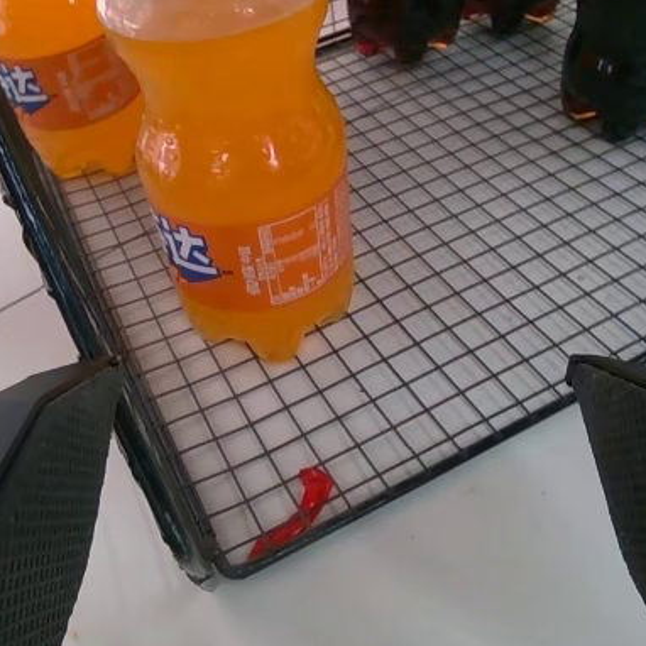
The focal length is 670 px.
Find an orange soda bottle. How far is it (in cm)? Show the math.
Position in the image: (242, 159)
Opposite edges: (137, 141), (344, 120)
Size in pixels = √((344 - 137)² + (141 - 120)²) = 208 px
Physical size ≈ 5.9 cm
Distance from the camera = focal length × physical size / size in pixels = 670 × 5.9 / 208 = 19.0 cm
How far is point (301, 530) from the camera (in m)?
0.189
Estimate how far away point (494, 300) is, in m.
0.241
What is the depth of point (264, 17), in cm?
15.7
